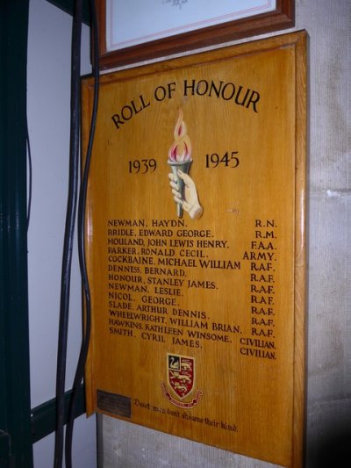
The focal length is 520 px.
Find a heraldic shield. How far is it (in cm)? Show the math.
Pixel: (181, 373)
Endpoints: (177, 355), (183, 397)
Size in the image = √((183 − 177)² + (397 − 355)²) = 42 px
Physical size ≈ 9.8 cm
Depth = focal length × physical size / size in the image = 520 × 9.8 / 42 = 121.3 cm
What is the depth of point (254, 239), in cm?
110.2
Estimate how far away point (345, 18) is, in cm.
111.2
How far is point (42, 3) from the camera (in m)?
1.396
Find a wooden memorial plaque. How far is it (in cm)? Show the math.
Pixel: (202, 246)
Endpoints: (202, 439), (205, 53)
Size in the image = √((205 − 202)² + (439 − 53)²) = 386 px
Physical size ≈ 86.2 cm
Depth = focal length × physical size / size in the image = 520 × 86.2 / 386 = 116.1 cm
